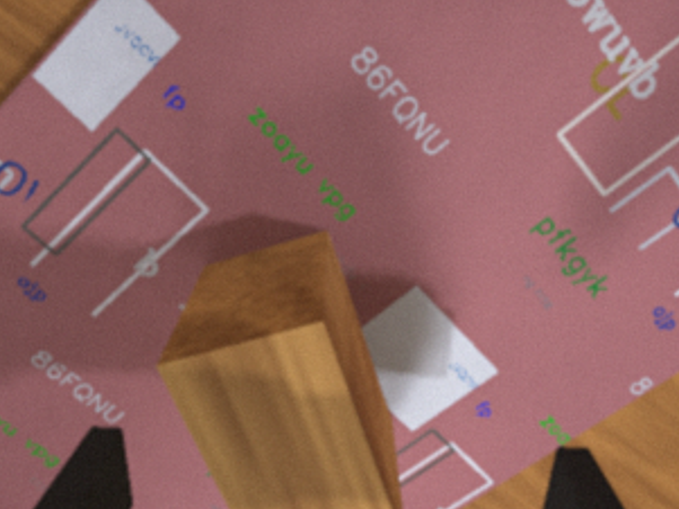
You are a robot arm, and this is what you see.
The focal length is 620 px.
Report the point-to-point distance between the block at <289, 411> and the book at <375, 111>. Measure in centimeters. Around 6.5 centimeters, point to point.
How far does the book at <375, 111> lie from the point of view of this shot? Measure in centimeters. Looks like 13.2 centimeters.
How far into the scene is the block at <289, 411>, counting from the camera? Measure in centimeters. Its depth is about 11.2 centimeters.
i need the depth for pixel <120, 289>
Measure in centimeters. Looks like 14.9 centimeters.
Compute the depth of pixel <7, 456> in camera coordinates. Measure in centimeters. 17.0 centimeters from the camera.
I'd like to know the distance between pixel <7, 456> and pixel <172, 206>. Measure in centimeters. I'd say 9.1 centimeters.
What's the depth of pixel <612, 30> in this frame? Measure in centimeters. Maybe 12.6 centimeters.
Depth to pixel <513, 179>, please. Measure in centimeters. Looks like 13.8 centimeters.
